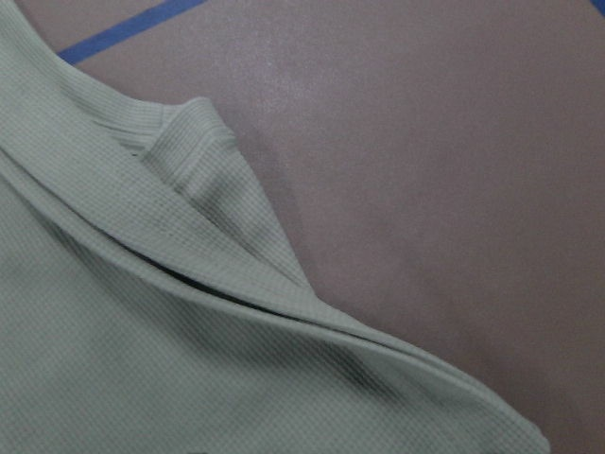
(1) Find the difference in distance from the camera, the surface at (42, 38) versus the surface at (384, 248). (Unit: millimeters)
Solution: approx. 31mm
(2) Find the depth of the surface at (81, 212). (Unit: millimeters)
Solution: approx. 168mm
(3) What distance separates the surface at (236, 115) from the camera in millimeters?
Solution: approx. 193mm
(4) For this image, is the surface at (449, 328) less than 70mm away from the camera? (Y/N)
Solution: N
(5) How far away from the viewer does the surface at (392, 268) sit in millimeters?
Solution: approx. 173mm
